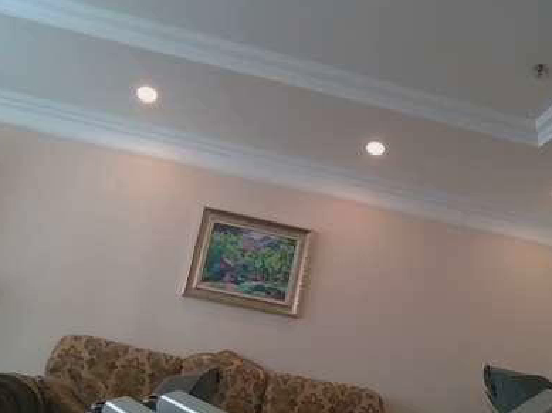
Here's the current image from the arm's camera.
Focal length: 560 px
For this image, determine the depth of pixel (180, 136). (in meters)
roughly 4.04 metres

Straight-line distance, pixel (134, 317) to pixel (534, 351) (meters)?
roughly 2.81 metres

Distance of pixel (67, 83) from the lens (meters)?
roughly 3.72 metres

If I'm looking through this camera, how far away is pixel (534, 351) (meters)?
roughly 3.81 metres

